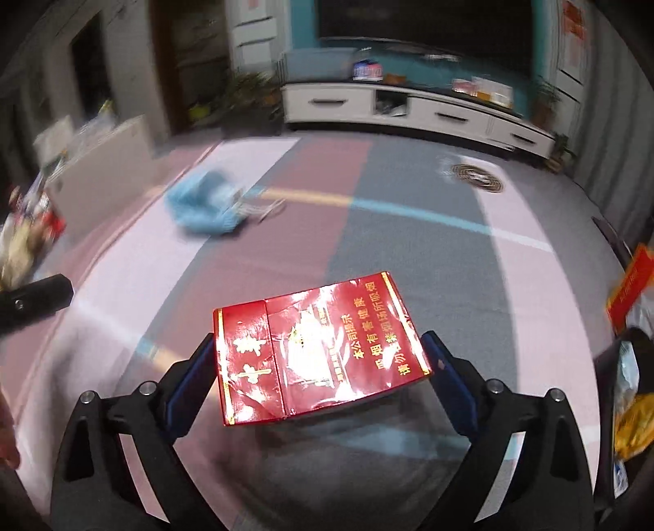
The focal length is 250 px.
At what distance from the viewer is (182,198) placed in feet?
0.69

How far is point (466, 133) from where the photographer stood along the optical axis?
137.1 centimetres

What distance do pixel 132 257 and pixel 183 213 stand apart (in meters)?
0.09

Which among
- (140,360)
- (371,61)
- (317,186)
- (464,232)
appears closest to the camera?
(140,360)

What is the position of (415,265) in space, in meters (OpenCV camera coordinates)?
(0.075, 0.000, 0.197)

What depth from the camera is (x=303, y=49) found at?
1.24 m

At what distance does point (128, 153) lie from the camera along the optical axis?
268 mm

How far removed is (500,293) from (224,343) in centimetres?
20.5

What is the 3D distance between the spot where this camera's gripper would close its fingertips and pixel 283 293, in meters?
0.07

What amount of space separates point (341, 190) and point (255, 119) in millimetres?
1493

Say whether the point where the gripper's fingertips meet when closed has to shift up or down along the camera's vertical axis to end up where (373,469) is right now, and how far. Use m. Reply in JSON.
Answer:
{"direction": "down", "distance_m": 0.073}

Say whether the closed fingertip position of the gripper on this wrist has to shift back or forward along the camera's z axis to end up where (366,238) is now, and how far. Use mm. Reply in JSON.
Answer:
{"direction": "forward", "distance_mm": 92}

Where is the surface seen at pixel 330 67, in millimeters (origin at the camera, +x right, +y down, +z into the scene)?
(47, -1336, 1312)

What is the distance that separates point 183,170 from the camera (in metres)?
0.36

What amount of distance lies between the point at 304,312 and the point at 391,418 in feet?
0.27

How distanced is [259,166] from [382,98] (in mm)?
1527

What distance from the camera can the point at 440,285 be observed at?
0.601 feet

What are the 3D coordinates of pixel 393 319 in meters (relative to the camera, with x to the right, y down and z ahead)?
(0.031, 0.024, 0.107)

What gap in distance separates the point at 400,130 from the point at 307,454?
6.016 feet

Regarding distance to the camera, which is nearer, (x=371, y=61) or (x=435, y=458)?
(x=435, y=458)

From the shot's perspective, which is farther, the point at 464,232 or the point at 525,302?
the point at 464,232

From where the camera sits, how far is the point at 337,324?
0.11 metres

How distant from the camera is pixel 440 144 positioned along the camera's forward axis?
1485mm

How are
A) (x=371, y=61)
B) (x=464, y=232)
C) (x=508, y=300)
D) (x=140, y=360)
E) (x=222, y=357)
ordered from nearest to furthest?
1. (x=222, y=357)
2. (x=140, y=360)
3. (x=508, y=300)
4. (x=464, y=232)
5. (x=371, y=61)

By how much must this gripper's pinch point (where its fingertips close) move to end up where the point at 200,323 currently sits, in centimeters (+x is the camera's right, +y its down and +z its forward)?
(-9.3, 0.6, 3.9)

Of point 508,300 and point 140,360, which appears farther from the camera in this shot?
point 508,300

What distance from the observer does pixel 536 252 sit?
0.20 meters
